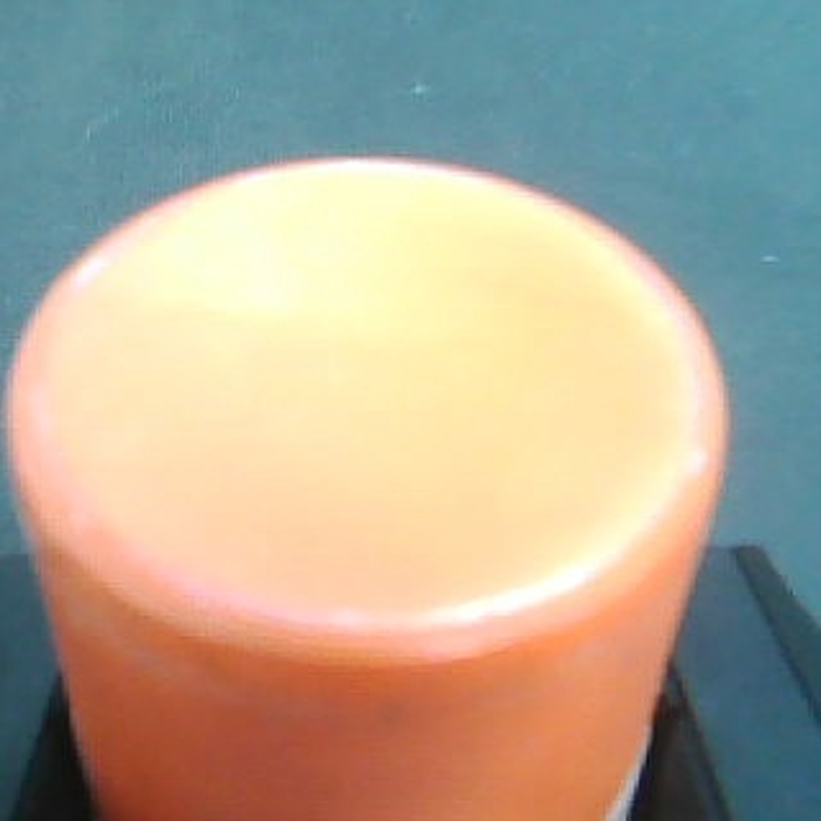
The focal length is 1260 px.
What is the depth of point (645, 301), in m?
0.09
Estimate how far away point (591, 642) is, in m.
0.07
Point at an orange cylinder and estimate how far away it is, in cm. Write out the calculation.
Location: (365, 429)
Edges: (34, 551), (699, 551)
Apparent span = 699 − 34 = 665 px
True span ≈ 4.1 cm
Distance = focal length × true span / apparent span = 1260 × 4.1 / 665 = 7.8 cm
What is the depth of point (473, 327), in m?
0.09
